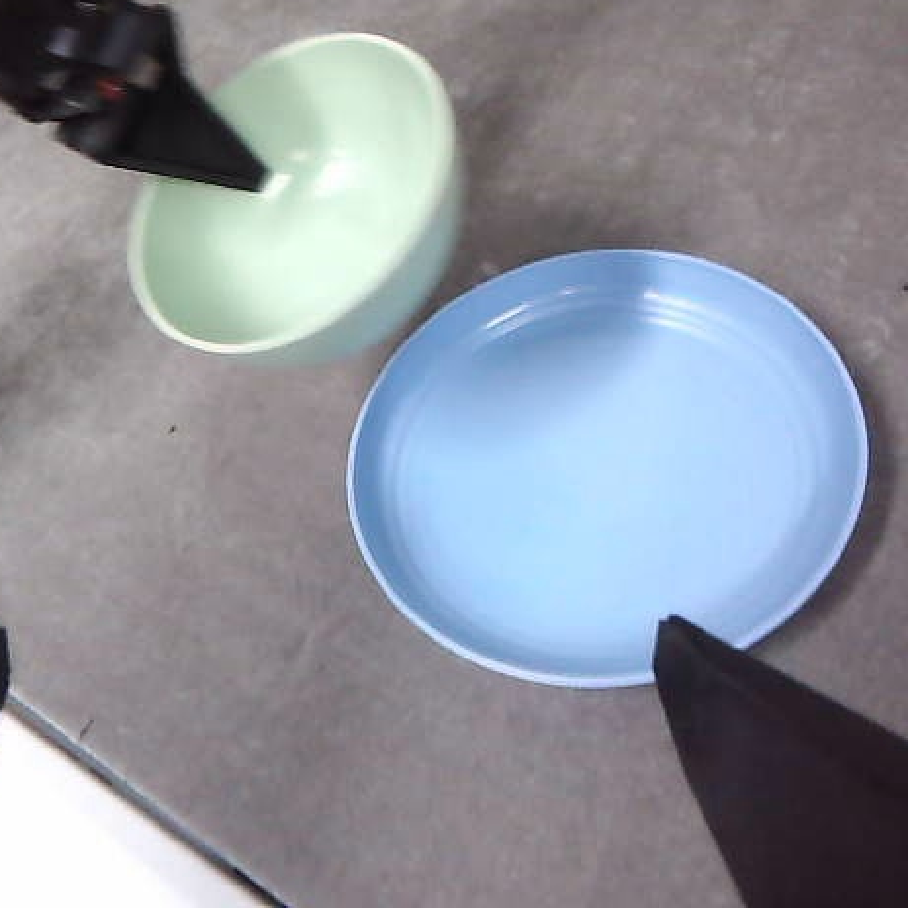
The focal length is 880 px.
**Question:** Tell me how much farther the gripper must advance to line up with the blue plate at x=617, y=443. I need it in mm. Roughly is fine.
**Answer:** About 244mm, forward only.

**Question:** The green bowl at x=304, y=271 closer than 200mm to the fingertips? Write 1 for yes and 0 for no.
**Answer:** 0

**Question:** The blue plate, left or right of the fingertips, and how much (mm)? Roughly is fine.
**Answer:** Roughly 121mm right.

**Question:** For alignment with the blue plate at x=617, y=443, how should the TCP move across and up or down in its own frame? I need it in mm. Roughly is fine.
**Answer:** Go 121mm right and 67mm down.

